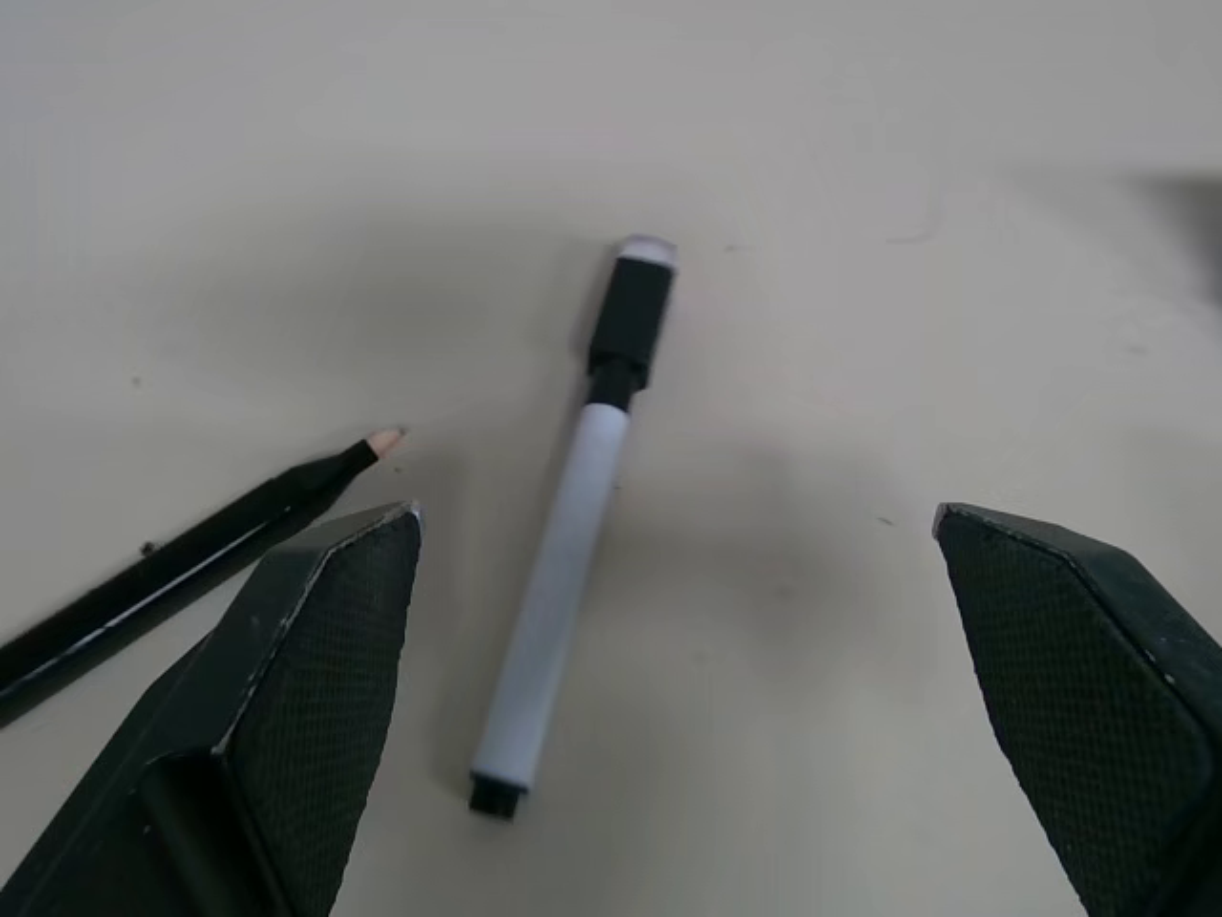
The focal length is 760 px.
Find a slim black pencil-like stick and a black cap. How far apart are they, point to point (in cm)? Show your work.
Slim black pencil-like stick: at (212, 554), depth ≈ 13.8 cm
Black cap: at (631, 318), depth ≈ 15.6 cm
Gap in the image plane ≈ 9.1 cm
Depth gap = 15.6 − 13.8 = 1.8 cm
Distance = √(gap in the image plane² + depth gap²) = √(9.1² + 1.8²) = 9.3 cm
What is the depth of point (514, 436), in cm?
15.0
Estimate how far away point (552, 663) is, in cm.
12.9
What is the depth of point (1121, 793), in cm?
6.6
